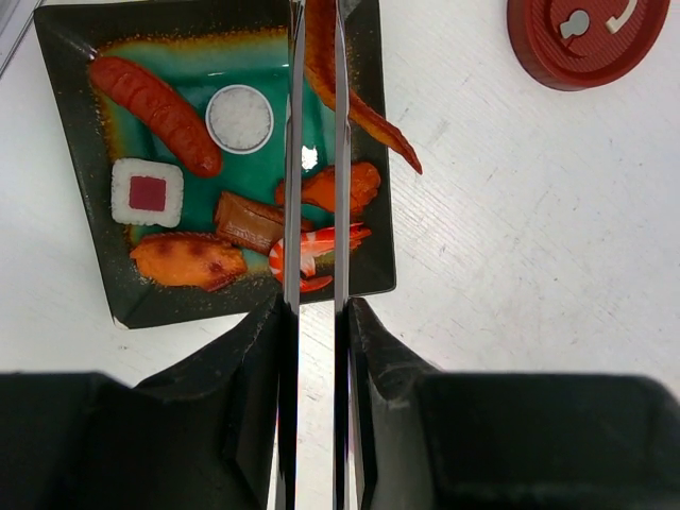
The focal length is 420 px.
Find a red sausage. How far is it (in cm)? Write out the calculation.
Pixel: (121, 79)
Edges: (148, 125), (177, 93)
Size in the image = √((177 − 148)² + (125 − 93)²) = 43 px
Actual size ≈ 2.7 cm
Depth = focal length × actual size ÷ size in the image = 420 × 2.7 ÷ 43 = 26.4 cm
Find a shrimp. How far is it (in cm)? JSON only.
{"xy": [317, 243], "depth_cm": 29.0}
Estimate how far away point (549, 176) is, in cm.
34.3
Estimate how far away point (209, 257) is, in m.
0.288
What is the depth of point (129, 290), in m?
0.291
